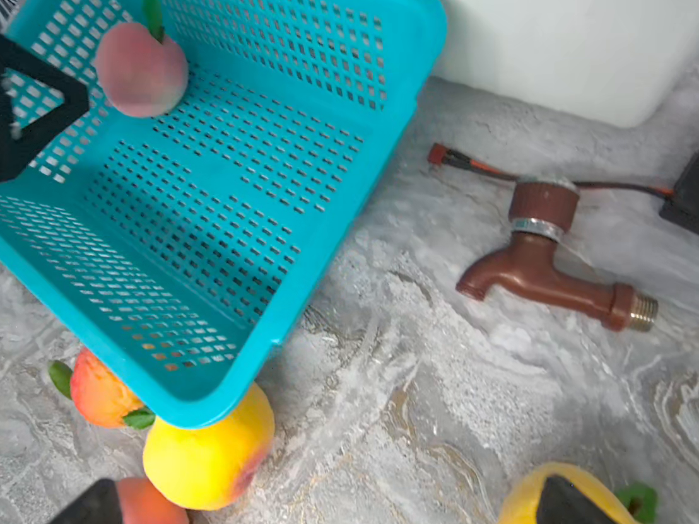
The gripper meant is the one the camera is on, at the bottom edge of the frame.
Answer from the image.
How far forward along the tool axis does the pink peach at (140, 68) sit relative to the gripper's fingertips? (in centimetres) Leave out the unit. 33.8
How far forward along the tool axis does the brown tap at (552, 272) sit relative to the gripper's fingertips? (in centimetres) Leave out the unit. 16.8
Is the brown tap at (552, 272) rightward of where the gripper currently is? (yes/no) Yes
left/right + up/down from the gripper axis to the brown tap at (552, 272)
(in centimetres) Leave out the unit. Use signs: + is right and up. [13.2, -3.3]
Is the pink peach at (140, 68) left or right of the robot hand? left
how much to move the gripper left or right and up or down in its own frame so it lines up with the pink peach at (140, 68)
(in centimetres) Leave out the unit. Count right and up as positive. [-17.2, 6.4]
